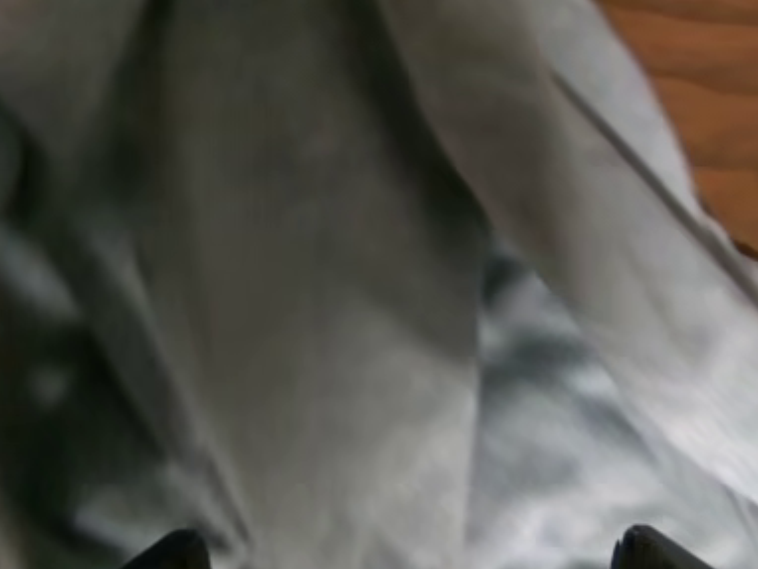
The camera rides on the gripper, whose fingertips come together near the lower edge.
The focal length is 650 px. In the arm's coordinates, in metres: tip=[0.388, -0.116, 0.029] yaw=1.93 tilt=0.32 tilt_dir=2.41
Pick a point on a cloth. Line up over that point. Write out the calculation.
Cloth: at (358, 324)
Going straight down, the gripper lands at: (366, 467)
Offset right in the picture ≈ 0.000 m
Offset up in the picture ≈ 0.028 m
Picture right, in the arm's axes = (cos(yaw), sin(yaw)) = (cos(1.93), sin(1.93)) = (-0.352, 0.936)
Picture up, in the arm's axes = (-sin(yaw), cos(yaw)) = (-0.936, -0.352)
Move = offset right · picture right + offset up · picture up = 0.000 · (-0.352, 0.936) + 0.028 · (-0.936, -0.352) = (-0.026, -0.010) m
New position = tip + move = (0.388, -0.116) + (-0.026, -0.010) = (0.362, -0.126) m
Distance to move = √((-0.026)² + (-0.010)²) = 0.028 m
Lined up already (within 0.02 m)? 0.028 ≥ 0.02, so no
